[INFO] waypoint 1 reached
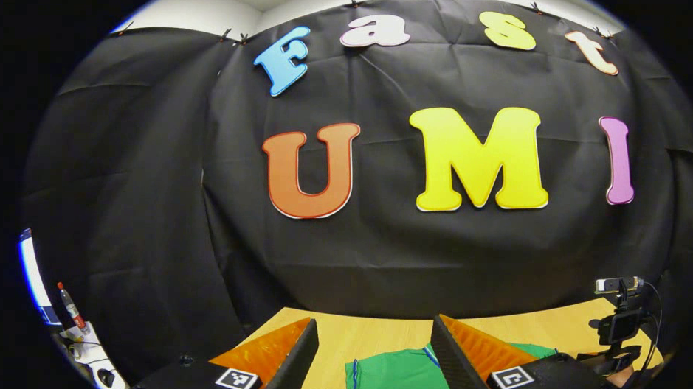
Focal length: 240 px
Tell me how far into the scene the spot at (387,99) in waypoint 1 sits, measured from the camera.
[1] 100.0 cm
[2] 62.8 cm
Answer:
[2] 62.8 cm
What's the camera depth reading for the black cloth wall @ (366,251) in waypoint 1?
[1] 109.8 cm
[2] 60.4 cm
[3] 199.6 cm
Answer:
[2] 60.4 cm
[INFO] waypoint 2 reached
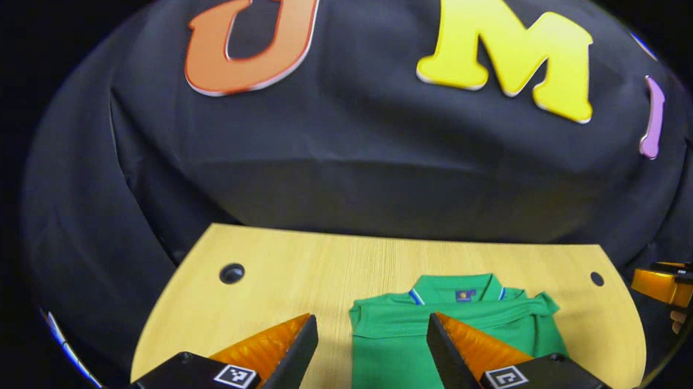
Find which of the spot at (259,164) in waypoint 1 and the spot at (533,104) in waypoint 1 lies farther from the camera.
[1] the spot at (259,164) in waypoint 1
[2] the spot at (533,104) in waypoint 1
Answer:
[1] the spot at (259,164) in waypoint 1
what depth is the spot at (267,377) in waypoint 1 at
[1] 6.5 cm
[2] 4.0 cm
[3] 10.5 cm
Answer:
[1] 6.5 cm
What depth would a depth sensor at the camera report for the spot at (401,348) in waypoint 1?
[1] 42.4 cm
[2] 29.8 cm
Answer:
[1] 42.4 cm
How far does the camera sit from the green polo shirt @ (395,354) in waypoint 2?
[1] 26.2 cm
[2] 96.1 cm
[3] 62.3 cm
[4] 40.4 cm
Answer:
[1] 26.2 cm
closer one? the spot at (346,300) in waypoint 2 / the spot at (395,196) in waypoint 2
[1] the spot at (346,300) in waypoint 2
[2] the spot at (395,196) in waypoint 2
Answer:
[1] the spot at (346,300) in waypoint 2
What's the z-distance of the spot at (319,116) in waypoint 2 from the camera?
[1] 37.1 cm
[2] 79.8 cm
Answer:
[1] 37.1 cm
